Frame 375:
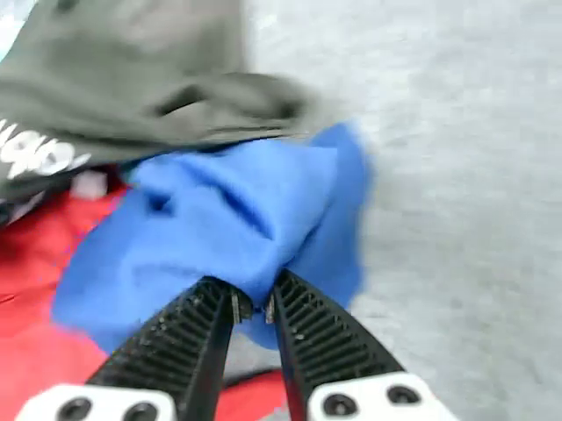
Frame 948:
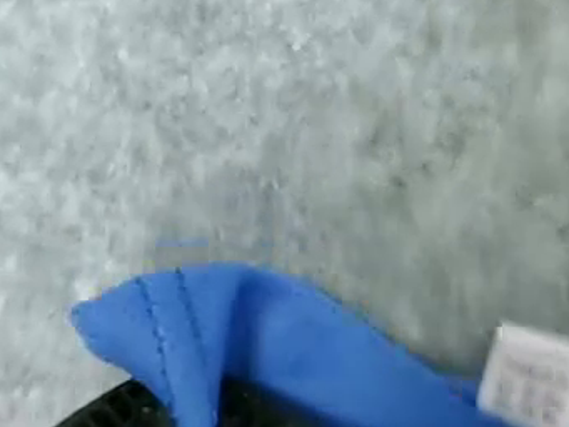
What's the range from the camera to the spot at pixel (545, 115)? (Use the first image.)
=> 29.4 cm
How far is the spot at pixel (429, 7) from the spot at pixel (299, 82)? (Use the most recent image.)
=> 2.3 cm
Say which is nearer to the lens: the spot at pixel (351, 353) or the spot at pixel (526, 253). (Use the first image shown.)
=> the spot at pixel (351, 353)
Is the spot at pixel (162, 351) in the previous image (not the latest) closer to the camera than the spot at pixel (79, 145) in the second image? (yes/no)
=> yes
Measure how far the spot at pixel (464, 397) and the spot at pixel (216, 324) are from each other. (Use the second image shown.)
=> 4.5 cm
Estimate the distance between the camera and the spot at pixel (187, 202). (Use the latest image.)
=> 12.4 cm
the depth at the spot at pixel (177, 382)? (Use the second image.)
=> 11.7 cm
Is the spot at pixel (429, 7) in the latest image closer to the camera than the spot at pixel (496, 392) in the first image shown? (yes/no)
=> yes
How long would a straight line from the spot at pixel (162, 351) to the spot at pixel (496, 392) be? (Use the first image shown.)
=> 27.5 cm
